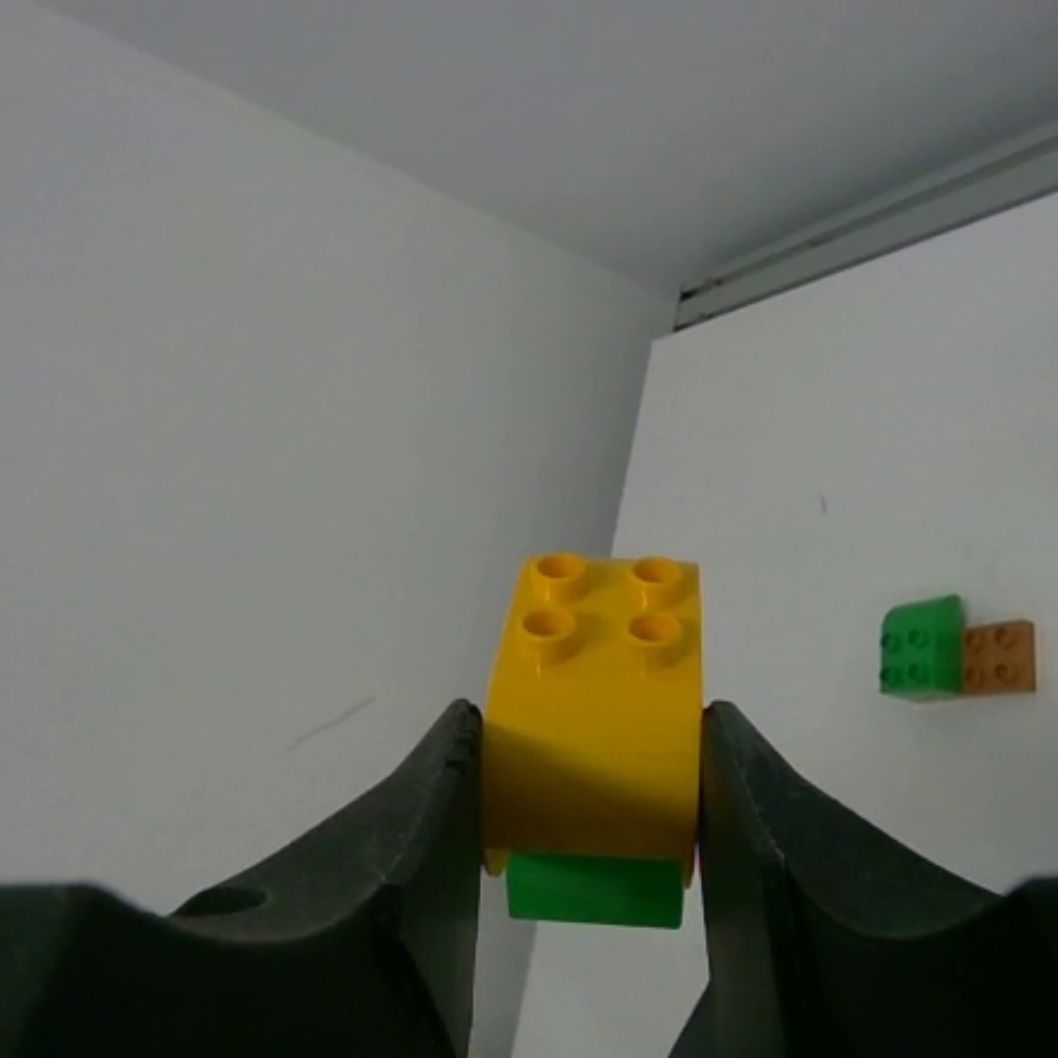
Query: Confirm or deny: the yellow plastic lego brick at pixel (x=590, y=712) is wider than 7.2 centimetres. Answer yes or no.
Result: no
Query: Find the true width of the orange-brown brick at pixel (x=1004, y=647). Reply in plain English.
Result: Around 3.1 centimetres across.
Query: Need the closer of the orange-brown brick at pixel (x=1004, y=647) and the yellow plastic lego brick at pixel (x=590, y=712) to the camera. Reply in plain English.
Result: That would be the yellow plastic lego brick.
